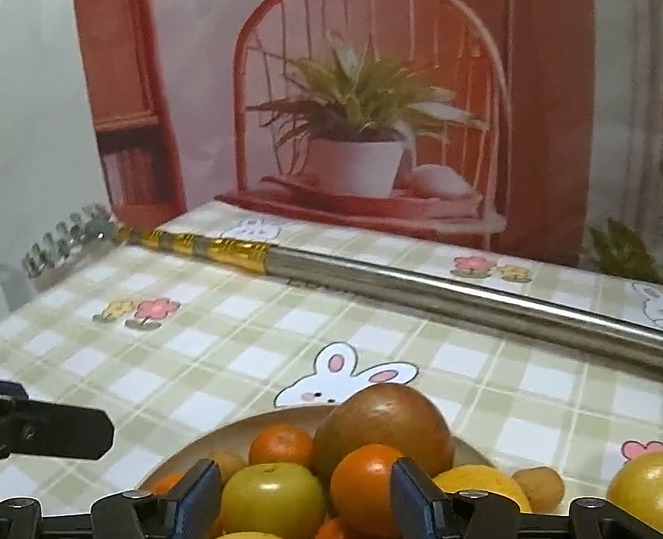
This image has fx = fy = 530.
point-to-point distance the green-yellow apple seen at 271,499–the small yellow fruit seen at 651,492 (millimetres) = 179
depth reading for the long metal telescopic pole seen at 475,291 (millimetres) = 413
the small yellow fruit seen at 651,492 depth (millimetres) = 204
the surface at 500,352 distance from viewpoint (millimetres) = 383
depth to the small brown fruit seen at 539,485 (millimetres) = 240
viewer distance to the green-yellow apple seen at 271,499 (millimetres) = 215
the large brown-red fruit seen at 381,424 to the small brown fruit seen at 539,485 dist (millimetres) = 90
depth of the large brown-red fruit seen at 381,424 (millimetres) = 241
